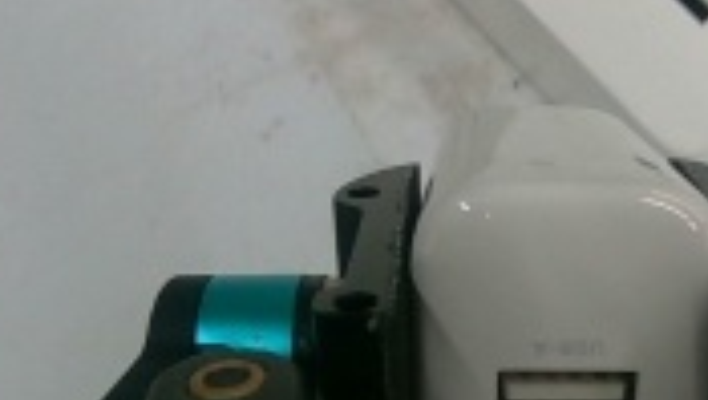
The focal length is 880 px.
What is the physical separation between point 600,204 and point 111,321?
15.5cm

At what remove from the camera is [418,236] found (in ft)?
0.307

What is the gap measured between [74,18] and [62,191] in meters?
0.049

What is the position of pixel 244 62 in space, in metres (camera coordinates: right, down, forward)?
(-0.027, -0.035, 0.236)

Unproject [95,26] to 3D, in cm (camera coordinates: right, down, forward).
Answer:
(-6.6, -4.5, 24.7)

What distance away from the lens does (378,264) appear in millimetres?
93

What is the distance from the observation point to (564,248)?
8.8 centimetres

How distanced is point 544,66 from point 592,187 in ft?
0.409

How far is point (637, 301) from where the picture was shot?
88 millimetres

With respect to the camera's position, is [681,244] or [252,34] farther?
[252,34]

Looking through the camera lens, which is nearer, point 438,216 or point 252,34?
point 438,216

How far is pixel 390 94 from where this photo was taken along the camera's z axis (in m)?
0.226

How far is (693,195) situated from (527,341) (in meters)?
0.023

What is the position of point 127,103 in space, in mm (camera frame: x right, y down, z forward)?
(-56, -24, 237)

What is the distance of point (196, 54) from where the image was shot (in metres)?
0.239

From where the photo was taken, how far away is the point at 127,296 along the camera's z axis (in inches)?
8.54

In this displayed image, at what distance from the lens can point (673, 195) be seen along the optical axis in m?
0.087

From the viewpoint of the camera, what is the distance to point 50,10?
0.823 ft

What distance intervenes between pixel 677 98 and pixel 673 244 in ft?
0.345

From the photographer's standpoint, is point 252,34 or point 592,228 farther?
point 252,34

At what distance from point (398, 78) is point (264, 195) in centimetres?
4.5
